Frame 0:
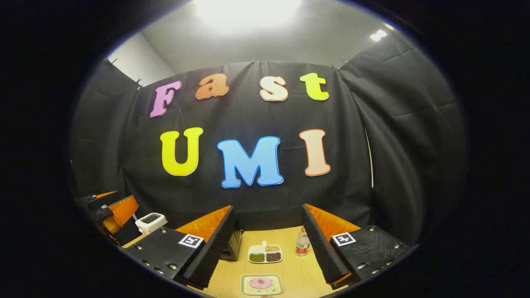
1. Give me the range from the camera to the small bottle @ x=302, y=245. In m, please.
roughly 0.371 m
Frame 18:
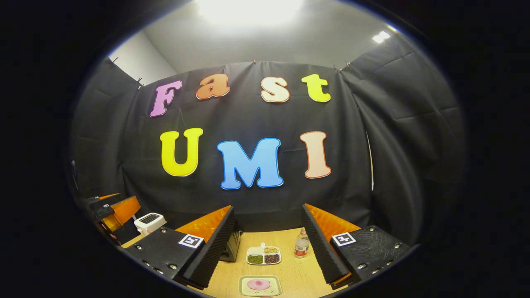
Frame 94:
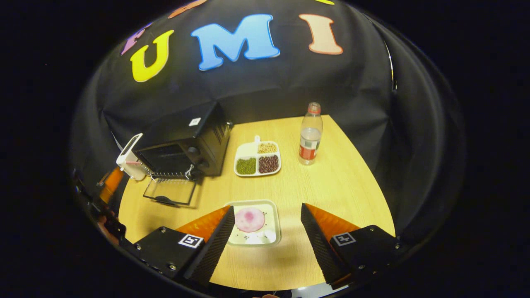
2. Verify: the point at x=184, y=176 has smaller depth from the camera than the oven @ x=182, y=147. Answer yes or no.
no
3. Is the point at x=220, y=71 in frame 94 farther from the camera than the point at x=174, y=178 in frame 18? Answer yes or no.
no
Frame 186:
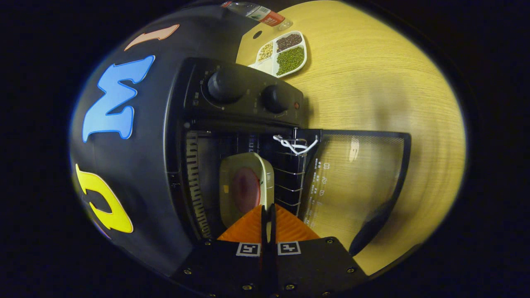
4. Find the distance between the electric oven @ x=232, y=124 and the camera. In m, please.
roughly 0.122 m
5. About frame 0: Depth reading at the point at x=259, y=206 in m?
roughly 0.642 m
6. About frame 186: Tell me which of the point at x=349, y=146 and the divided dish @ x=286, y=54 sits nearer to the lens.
the point at x=349, y=146
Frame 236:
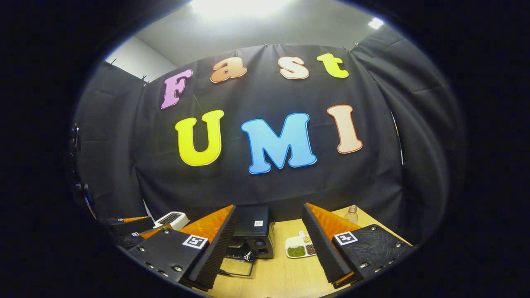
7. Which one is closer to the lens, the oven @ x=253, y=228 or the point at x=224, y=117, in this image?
the oven @ x=253, y=228
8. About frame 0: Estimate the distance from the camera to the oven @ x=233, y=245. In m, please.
roughly 0.386 m
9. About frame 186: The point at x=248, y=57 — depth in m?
roughly 0.322 m
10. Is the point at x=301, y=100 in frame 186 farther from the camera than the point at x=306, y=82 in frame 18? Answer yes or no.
no
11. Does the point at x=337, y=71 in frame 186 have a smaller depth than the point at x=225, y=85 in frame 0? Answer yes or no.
yes
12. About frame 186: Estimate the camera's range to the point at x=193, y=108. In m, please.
roughly 0.089 m
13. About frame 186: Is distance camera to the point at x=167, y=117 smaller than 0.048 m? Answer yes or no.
no
